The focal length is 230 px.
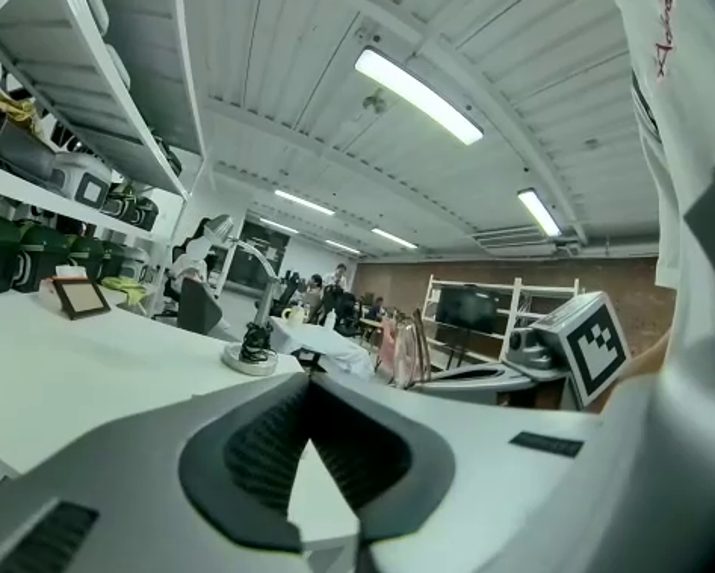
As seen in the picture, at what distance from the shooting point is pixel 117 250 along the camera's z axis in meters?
0.92

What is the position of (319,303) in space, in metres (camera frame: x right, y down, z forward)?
(-0.563, 0.258, 3.427)

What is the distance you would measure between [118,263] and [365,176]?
2974 millimetres

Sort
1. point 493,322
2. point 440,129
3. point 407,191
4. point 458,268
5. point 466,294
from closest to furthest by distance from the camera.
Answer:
point 440,129, point 407,191, point 493,322, point 466,294, point 458,268

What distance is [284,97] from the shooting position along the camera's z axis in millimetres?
1879

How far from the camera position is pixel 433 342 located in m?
4.80

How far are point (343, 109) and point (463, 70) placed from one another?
4.256 ft

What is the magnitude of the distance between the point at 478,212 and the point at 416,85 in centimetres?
287.5

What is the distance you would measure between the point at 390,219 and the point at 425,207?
1206mm

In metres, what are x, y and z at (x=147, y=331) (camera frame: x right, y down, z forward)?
(-0.533, 0.139, 0.440)

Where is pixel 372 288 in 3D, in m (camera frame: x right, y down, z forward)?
(0.377, 0.040, 5.751)

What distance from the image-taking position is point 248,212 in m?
4.05

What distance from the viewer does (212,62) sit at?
1322 millimetres

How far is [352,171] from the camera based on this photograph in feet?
9.50

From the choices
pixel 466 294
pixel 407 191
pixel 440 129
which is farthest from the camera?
pixel 466 294

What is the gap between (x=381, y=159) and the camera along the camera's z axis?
281.8cm

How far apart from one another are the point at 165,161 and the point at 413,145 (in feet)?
8.35

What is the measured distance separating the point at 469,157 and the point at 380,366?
3050mm

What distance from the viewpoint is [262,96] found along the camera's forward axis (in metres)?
1.85

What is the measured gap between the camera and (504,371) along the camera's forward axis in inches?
7.77

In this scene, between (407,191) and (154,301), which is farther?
(407,191)

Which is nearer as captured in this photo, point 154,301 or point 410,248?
point 154,301

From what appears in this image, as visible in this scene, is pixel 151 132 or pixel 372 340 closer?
pixel 151 132
